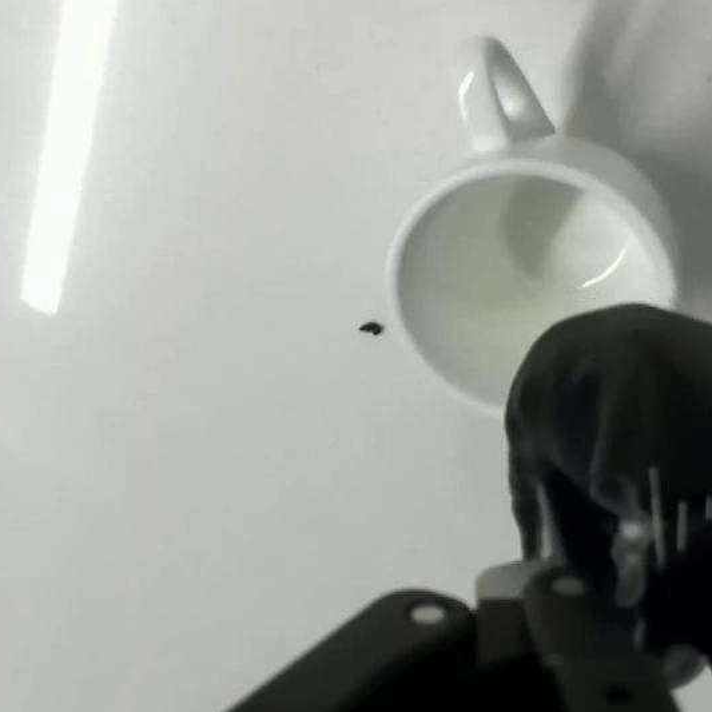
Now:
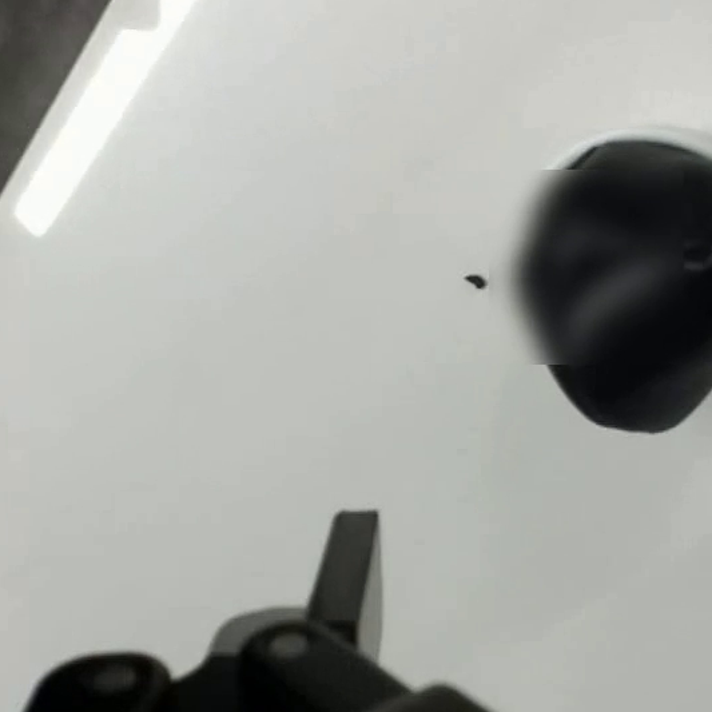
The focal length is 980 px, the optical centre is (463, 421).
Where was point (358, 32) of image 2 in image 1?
[155, 122]
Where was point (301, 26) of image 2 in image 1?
[99, 134]
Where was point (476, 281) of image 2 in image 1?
[372, 328]
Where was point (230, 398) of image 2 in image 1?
[193, 502]
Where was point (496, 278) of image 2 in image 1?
[391, 323]
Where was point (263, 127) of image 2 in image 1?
[109, 243]
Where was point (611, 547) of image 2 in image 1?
hidden
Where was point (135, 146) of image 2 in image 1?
[3, 298]
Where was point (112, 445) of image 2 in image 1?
[109, 574]
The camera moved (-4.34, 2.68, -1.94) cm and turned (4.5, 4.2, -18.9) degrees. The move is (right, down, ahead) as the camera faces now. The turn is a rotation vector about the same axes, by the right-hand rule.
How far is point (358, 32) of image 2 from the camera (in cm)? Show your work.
Match in image 1: (155, 122)
Lens distortion: small
Corrected for the turn = (155, 122) rotated by (-4.5, -4.2, 18.9) degrees = (186, 103)
Parallax in x = 186 - 358 = -172 px
Pixels from centre = 186 - 463 = -277 px
Depth = (focal length * move right - pixels from centre * move ahead) / parallax = (980 * (-4.34) - (-277) * (-1.94)) / (-172) = (-4253.2 - 537.38) / (-172) = -4790.58 / (-172) = 27.9 cm
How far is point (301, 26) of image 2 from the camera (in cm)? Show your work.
Match in image 1: (99, 134)
Lens distortion: small
Corrected for the turn = (99, 134) rotated by (-4.5, -4.2, 18.9) degrees = (128, 95)
Parallax in x = 128 - 301 = -173 px
Pixels from centre = 128 - 463 = -335 px
Depth = (focal length * move right - pixels from centre * move ahead) / parallax = (980 * (-4.34) - (-335) * (-1.94)) / (-173) = (-4253.2 - 649.9) / (-173) = -4903.1 / (-173) = 28.3 cm
